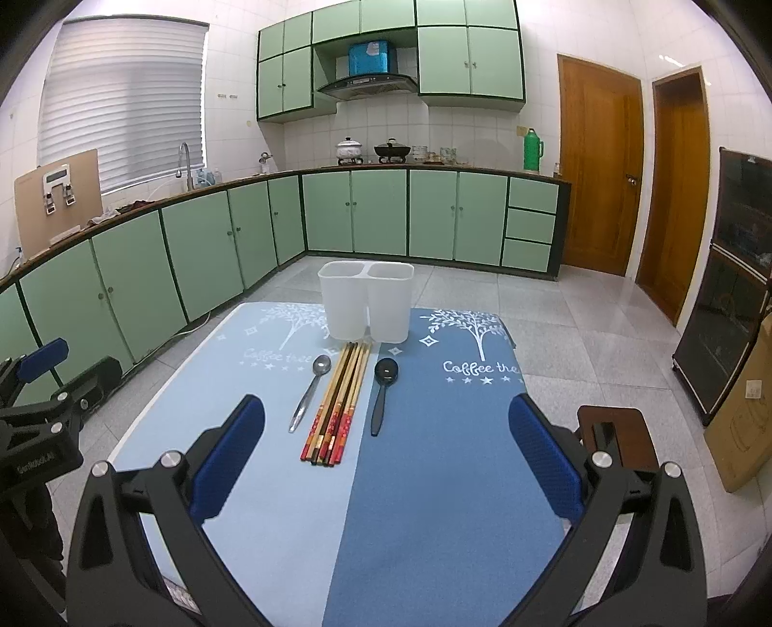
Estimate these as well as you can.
the white utensil holder at column 355, row 288 width across	15 cm
the spoon at column 323, row 362 camera depth	45 cm
depth to the white utensil holder at column 355, row 288	46 cm
